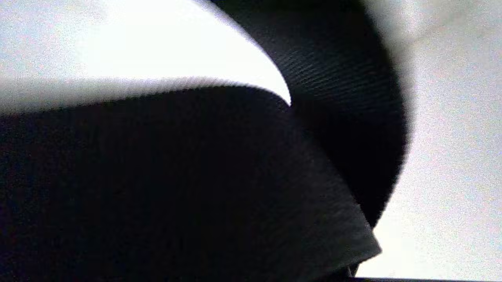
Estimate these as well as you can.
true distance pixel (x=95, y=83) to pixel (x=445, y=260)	61.0 cm
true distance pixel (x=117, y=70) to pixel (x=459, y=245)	60.3 cm
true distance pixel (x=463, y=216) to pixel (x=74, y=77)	62.6 cm
